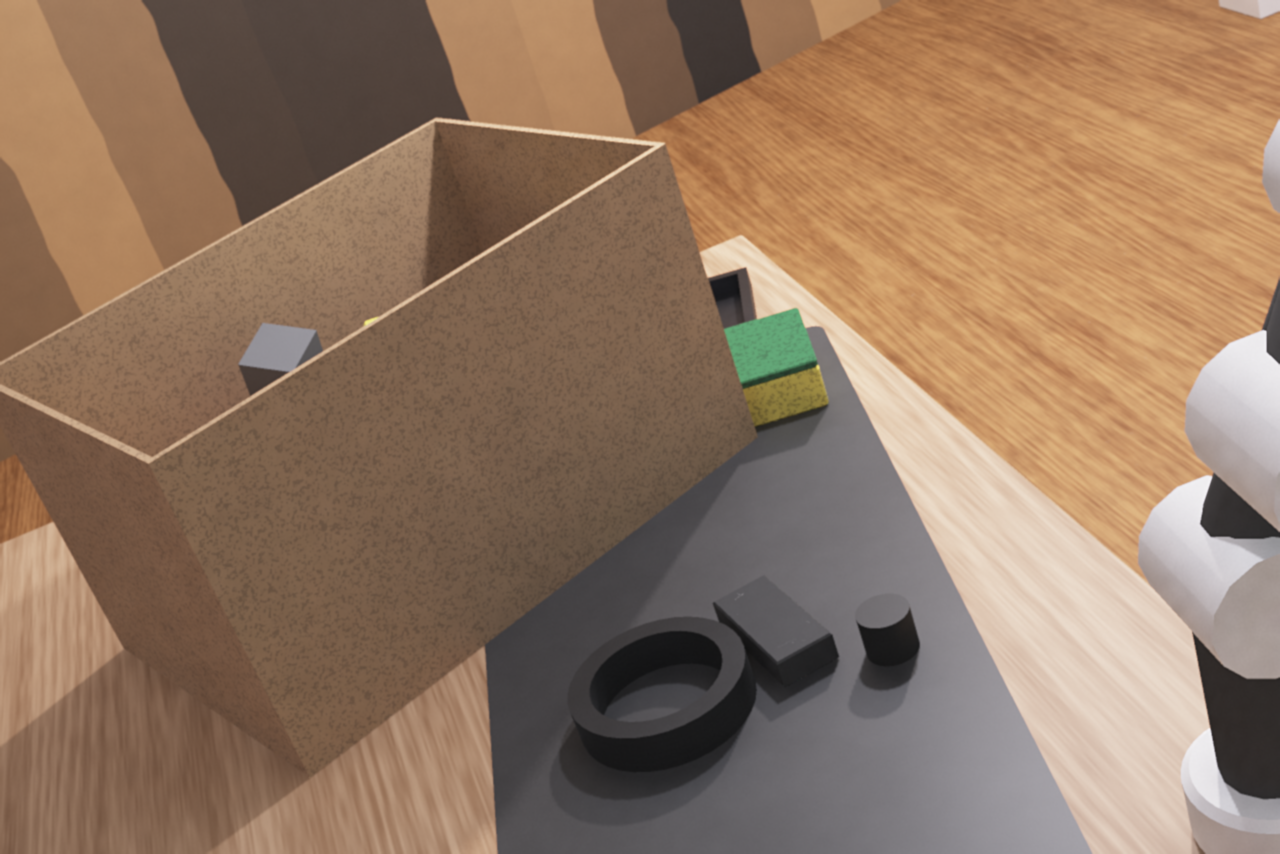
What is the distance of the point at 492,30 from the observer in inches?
146.87

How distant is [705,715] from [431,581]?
0.690ft

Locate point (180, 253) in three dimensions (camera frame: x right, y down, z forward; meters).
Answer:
(-0.929, -0.351, 3.525)

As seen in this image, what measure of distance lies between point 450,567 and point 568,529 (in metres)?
0.089

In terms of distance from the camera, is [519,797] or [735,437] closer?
[519,797]

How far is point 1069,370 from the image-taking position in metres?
2.539

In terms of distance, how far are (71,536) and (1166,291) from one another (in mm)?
1935

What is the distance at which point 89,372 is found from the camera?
1144mm

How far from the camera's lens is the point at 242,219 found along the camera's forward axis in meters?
3.570

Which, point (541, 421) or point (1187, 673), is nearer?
point (1187, 673)

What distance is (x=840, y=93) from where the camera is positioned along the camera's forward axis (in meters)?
3.820

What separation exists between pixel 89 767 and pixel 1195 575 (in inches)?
27.93

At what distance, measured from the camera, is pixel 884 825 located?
836 mm

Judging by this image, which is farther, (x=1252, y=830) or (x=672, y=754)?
(x=672, y=754)

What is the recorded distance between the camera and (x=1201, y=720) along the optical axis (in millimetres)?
833

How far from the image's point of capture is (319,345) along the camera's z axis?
1.174 meters

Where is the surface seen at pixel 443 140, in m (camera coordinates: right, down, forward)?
(-0.144, -0.211, 1.281)
